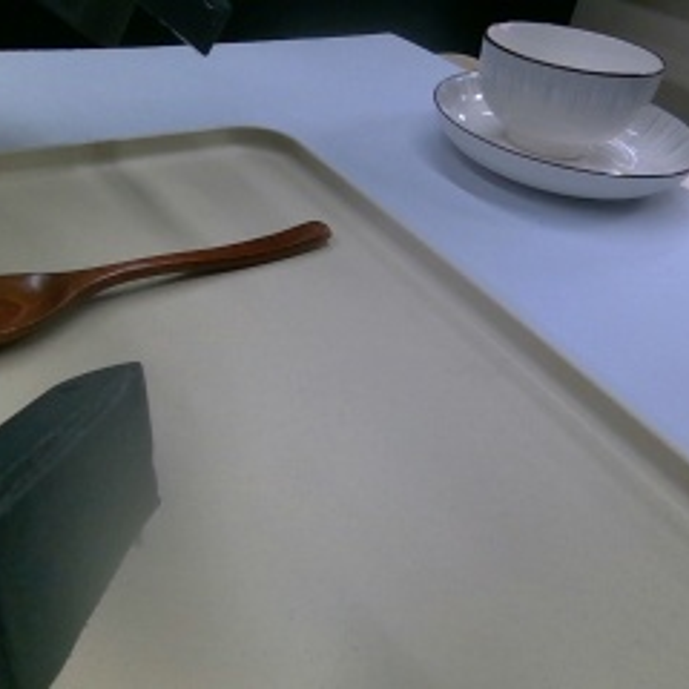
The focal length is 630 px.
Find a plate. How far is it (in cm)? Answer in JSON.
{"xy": [618, 176], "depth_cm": 34.9}
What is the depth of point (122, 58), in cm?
47.7
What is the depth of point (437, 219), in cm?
34.4
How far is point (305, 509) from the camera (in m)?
0.19
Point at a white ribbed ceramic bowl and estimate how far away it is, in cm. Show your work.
Position in the image: (569, 78)
Edge pixels: (481, 74), (638, 109)
Size in pixels = √((638 - 481)² + (109 - 74)²) = 161 px
Physical size ≈ 9.6 cm
Distance = focal length · physical size / size in pixels = 630 · 9.6 / 161 = 37.6 cm
